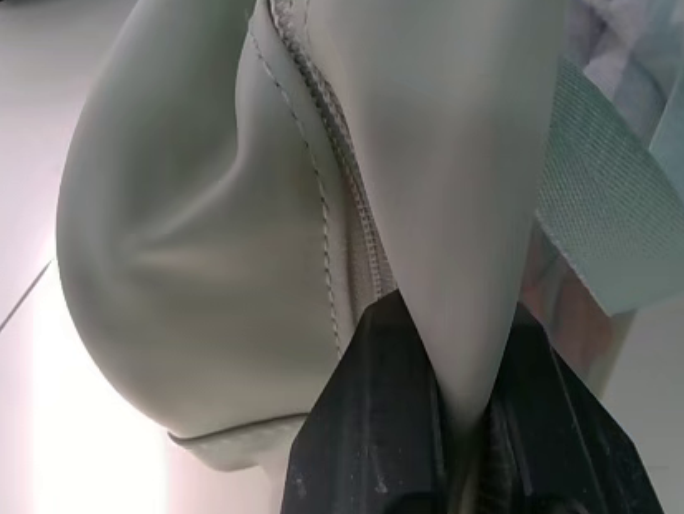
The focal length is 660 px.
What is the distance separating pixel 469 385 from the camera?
0.067 metres

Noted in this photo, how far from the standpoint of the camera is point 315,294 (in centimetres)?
10.6

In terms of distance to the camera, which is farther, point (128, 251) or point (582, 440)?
point (128, 251)

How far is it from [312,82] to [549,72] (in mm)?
31

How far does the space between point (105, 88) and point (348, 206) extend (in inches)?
1.77

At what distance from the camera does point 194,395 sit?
0.125 metres

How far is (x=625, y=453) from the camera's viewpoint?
0.063 meters

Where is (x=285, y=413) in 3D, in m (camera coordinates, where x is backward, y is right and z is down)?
(-0.133, -0.011, 0.032)

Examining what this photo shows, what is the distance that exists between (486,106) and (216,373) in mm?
77

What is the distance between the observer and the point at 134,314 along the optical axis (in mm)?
111

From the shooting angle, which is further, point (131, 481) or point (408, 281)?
point (131, 481)

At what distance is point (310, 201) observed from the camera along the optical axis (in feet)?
0.310

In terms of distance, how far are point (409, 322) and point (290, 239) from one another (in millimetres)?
31

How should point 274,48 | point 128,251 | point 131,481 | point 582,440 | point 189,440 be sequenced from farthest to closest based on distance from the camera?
point 131,481 > point 189,440 > point 128,251 > point 274,48 > point 582,440

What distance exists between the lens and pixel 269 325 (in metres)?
0.112

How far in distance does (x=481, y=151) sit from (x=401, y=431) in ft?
0.092

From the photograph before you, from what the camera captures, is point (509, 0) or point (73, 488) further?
point (73, 488)

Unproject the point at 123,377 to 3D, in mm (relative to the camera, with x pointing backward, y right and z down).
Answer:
(-119, -39, 22)

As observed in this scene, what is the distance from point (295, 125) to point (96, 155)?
3.7cm

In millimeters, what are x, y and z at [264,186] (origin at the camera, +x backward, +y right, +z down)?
(-95, -11, -10)

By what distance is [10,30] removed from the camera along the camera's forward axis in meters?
0.383

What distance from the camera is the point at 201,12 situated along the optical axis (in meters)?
0.100

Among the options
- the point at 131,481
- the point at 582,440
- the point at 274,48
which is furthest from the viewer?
the point at 131,481
